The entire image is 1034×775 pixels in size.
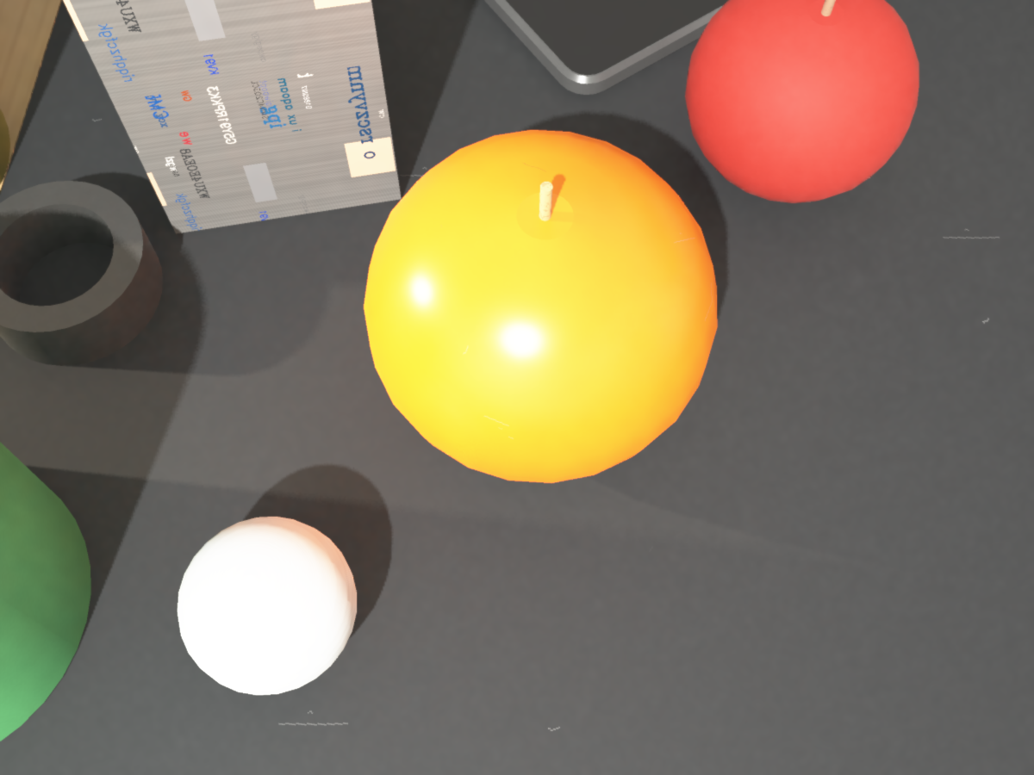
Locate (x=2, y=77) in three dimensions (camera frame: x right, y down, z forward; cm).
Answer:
(-16.0, -9.6, 34.6)

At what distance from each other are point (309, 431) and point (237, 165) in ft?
0.244

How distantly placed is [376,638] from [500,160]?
0.388 feet

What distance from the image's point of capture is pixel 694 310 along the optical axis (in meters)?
0.243

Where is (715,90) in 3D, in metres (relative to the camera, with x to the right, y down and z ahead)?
(0.052, -0.078, 0.294)

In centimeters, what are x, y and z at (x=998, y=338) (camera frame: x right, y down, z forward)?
(13.3, -1.3, 30.8)

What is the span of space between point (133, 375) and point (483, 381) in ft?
0.392

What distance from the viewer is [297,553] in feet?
0.797

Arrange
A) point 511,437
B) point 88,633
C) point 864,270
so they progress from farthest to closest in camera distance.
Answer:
point 864,270
point 88,633
point 511,437

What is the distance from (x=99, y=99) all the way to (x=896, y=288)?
245mm

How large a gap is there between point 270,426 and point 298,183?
6.9 cm

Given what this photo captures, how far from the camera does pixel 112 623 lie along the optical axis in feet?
0.895

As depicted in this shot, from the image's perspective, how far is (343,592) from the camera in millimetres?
248

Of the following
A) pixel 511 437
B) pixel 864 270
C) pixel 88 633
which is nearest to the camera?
pixel 511 437

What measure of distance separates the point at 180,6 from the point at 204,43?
0.040 ft

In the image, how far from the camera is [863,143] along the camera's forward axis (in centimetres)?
28.8

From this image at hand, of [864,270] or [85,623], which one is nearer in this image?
[85,623]

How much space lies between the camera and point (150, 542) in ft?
0.924

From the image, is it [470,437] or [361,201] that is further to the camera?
[361,201]

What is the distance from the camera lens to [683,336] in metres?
0.241

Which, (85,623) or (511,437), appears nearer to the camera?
(511,437)

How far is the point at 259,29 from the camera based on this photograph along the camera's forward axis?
0.847 ft

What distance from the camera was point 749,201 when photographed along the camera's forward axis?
32.8cm
